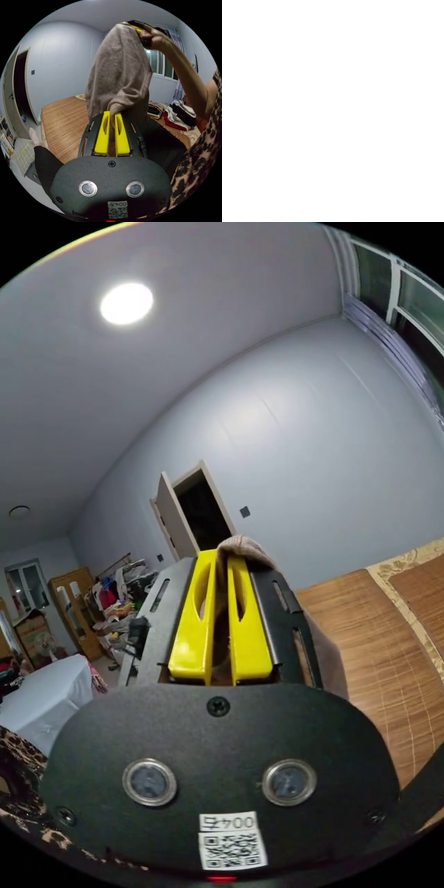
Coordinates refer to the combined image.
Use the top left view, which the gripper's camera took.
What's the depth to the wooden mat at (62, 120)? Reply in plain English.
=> Maybe 0.73 m.
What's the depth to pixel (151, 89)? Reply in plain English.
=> Maybe 2.40 m.
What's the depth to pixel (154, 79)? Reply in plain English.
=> Maybe 2.15 m.
